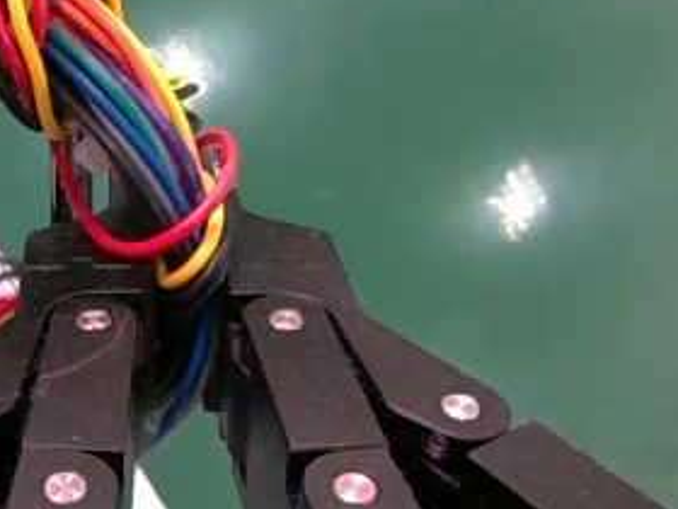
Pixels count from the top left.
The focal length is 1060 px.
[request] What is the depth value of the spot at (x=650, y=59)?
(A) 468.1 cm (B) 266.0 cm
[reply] B
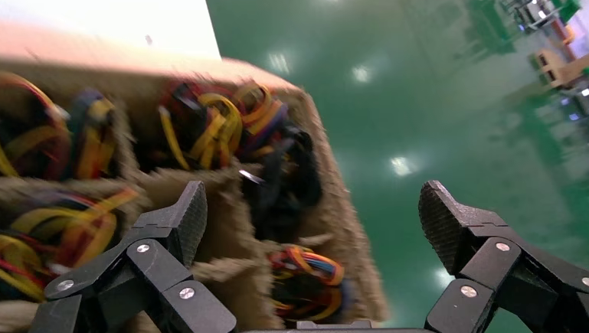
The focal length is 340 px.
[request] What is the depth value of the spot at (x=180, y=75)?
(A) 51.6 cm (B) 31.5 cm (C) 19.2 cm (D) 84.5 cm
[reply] B
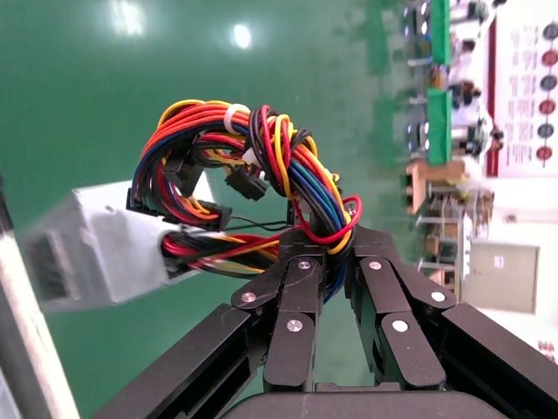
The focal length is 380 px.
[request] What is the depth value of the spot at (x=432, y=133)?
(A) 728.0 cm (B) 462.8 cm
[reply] B
